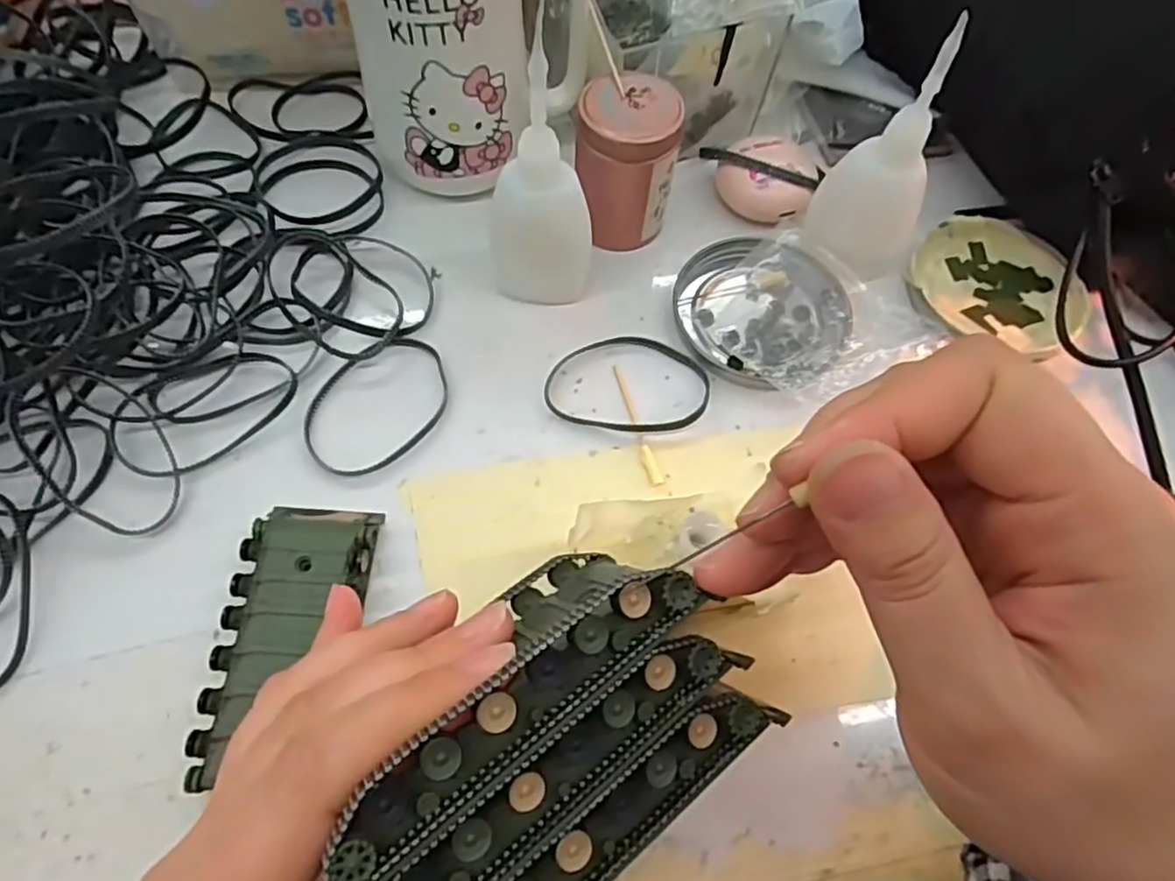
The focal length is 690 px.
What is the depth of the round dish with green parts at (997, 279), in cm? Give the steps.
Edge pixels: (919, 245), (1084, 327)
True size ≈ 8.8 cm
Apparent size = √((1084 − 919)² + (327 − 245)²) = 184 px
Depth = focal length × true size / apparent size = 690 × 8.8 / 184 = 33.0 cm
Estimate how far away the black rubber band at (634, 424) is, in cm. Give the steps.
Edge pixels: (547, 376), (710, 391)
True size ≈ 7.1 cm
Apparent size = √((710 − 547)² + (391 − 376)²) = 164 px
Depth = focal length × true size / apparent size = 690 × 7.1 / 164 = 29.9 cm
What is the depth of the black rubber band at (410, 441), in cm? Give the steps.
Edge pixels: (317, 465), (435, 348)
True size ≈ 6.9 cm
Apparent size = √((435 − 317)² + (465 − 348)²) = 166 px
Depth = focal length × true size / apparent size = 690 × 6.9 / 166 = 28.7 cm
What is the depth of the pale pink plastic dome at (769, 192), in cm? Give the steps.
Edge pixels: (714, 177), (817, 177)
True size ≈ 5.0 cm
Apparent size = 817 − 714 = 103 px
Depth = focal length × true size / apparent size = 690 × 5.0 / 103 = 33.5 cm
